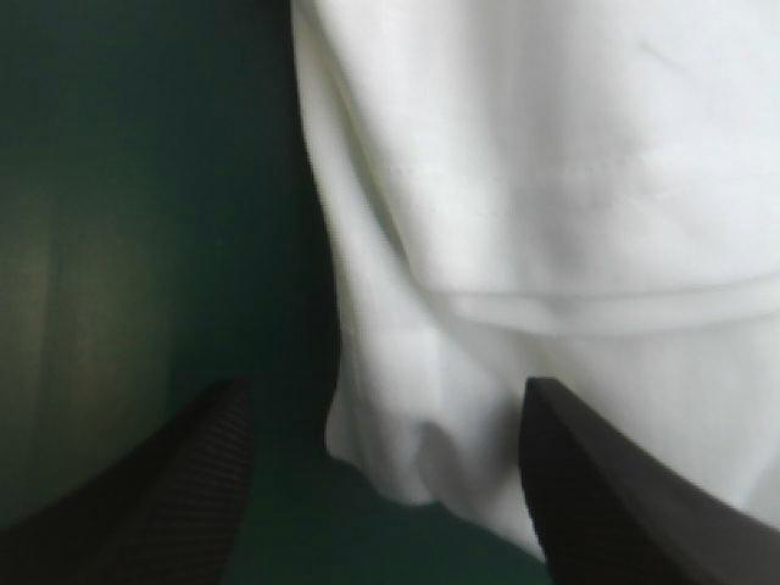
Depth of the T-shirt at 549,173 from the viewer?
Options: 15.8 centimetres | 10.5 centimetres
10.5 centimetres
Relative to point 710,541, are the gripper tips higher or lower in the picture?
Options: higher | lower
higher
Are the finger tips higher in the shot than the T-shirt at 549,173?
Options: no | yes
no
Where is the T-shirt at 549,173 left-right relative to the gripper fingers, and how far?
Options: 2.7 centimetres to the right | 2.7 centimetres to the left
2.7 centimetres to the right
